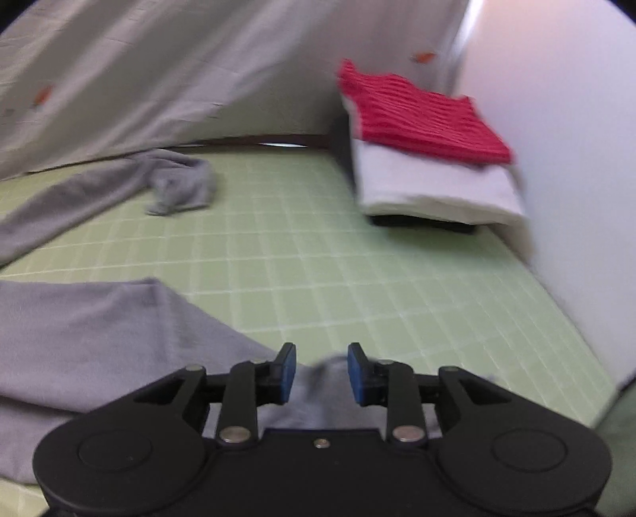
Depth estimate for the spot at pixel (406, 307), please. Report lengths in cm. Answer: The spot at pixel (406, 307) sits about 28.2 cm away.
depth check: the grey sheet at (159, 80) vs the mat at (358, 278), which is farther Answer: I'd go with the grey sheet.
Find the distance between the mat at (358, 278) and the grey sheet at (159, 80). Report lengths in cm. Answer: Around 51.9 cm, point to point.
